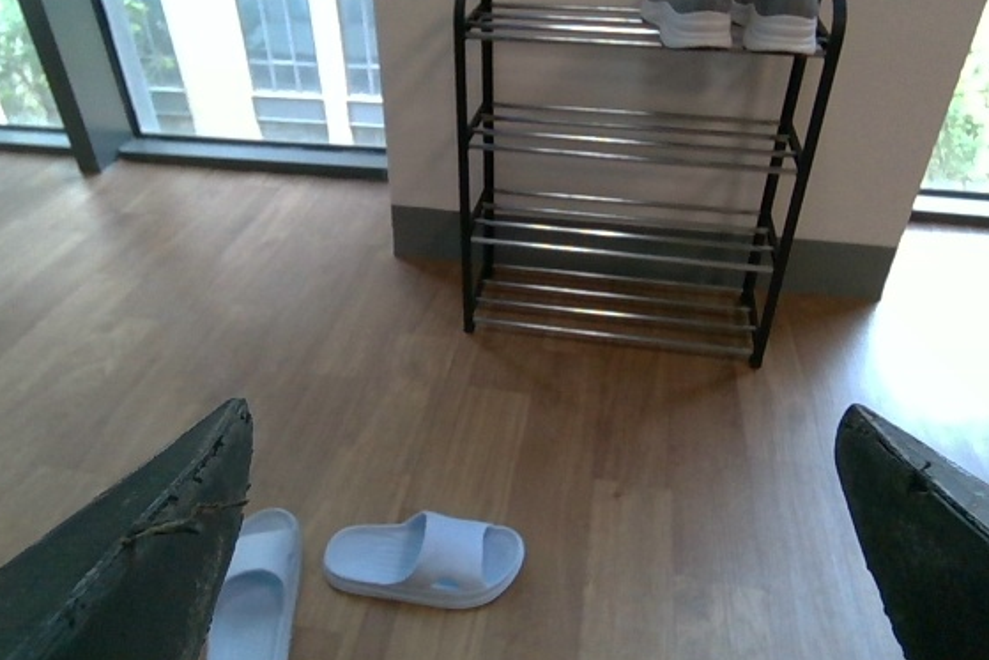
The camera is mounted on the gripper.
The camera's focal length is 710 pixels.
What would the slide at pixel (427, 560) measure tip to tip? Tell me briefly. around 22.0 centimeters
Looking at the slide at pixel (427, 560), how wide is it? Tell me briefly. 9.7 centimeters wide.
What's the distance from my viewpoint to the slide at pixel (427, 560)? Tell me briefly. Depth: 76.6 centimeters.
